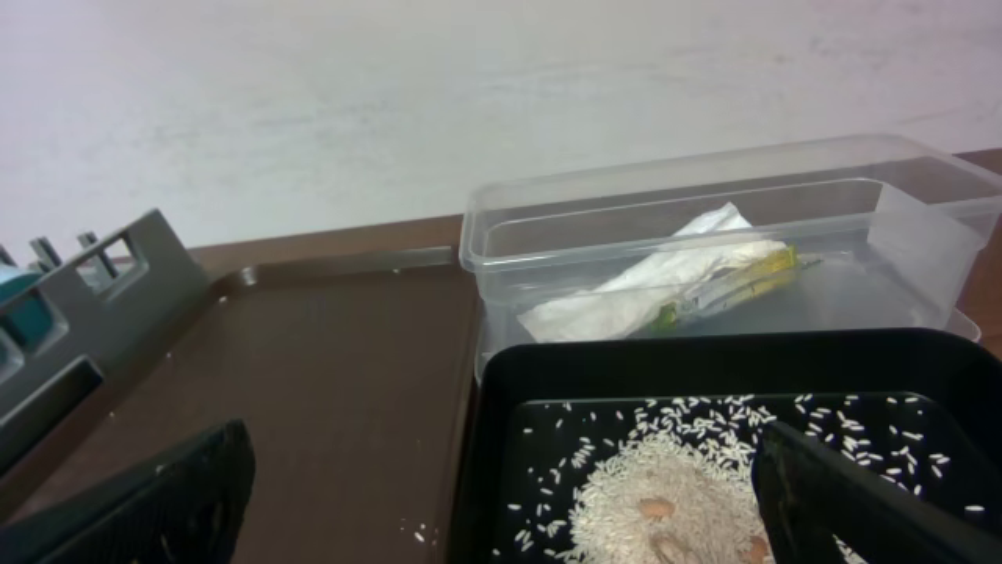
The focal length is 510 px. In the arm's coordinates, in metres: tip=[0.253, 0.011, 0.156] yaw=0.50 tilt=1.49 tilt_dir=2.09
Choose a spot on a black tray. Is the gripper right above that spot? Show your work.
Black tray: at (517, 390)
Where the gripper would land: below the picture
Offset right in the picture ~ -0.016 m
Offset up in the picture ~ 0.189 m
Picture right, in the arm's axes = (cos(yaw), sin(yaw)) = (cos(0.50), sin(0.50)) = (0.878, 0.479)
Picture up, in the arm's axes = (-sin(yaw), cos(yaw)) = (-0.479, 0.878)
Move = offset right * picture right + offset up * picture up = -0.016 * (0.878, 0.479) + 0.189 * (-0.479, 0.878) = (-0.105, 0.158) m
Goal = tip + move = (0.253, 0.011) + (-0.105, 0.158) = (0.148, 0.169) m
Length of the move = sqrt((-0.105)**2 + 0.158**2) = 0.190 m
Lined up (within 0.02 m)? 0.190 >= 0.02, so no
